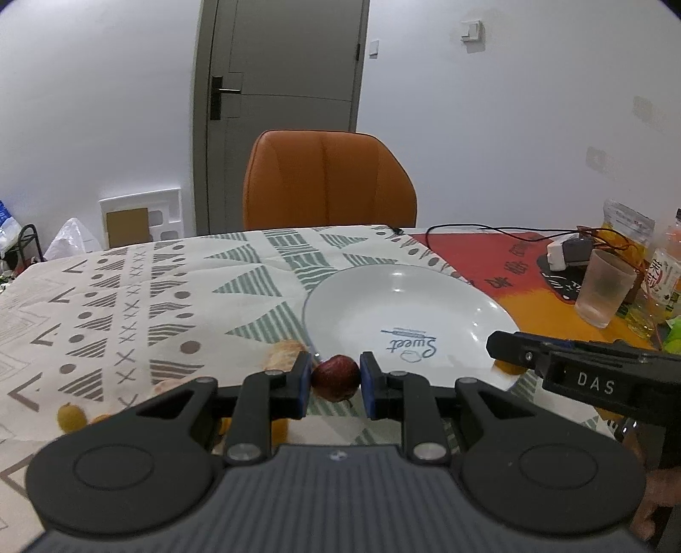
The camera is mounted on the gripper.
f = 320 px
Input: checking depth order, the spot at (431, 544) or the small dark red fruit at pixel (336, 377) nearer the camera?
Output: the spot at (431, 544)
Input: the depth at the orange chair at pixel (328, 179)? A rough figure will do. Don't use digits.
Output: seven hundred ninety-five millimetres
Input: camera to the spot at (107, 93) distance pls
A rough figure will do. Don't use digits.
Output: one thousand twenty millimetres
Input: Can you tell how far the frosted cup at pixel (604, 289) is from the camera? A rough figure will do. Don't use digits.
Output: three hundred thirty-seven millimetres
Input: What depth does the camera see the patterned tablecloth at pixel (128, 298) at? A rough figure will do. Don't use digits.
Output: three hundred eleven millimetres
